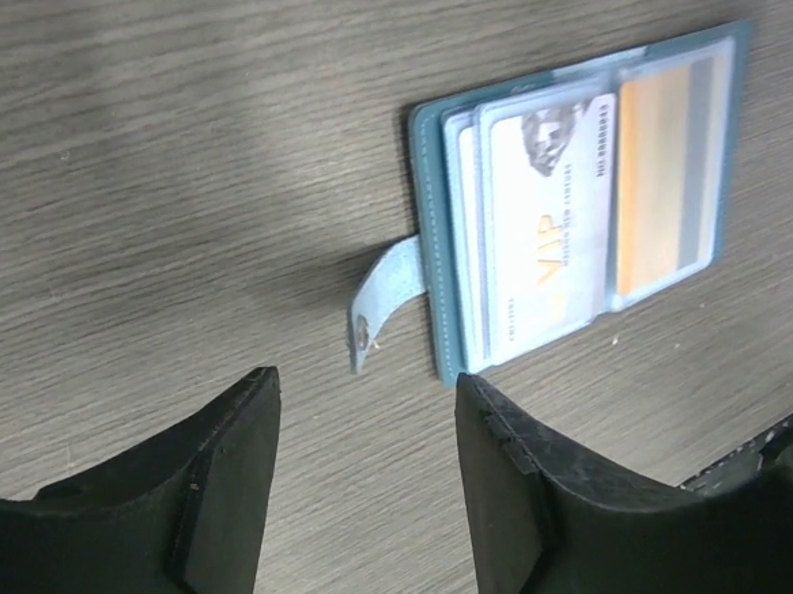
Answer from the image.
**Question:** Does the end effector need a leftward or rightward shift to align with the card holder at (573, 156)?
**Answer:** right

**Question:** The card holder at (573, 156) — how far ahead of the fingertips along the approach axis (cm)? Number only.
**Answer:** 9

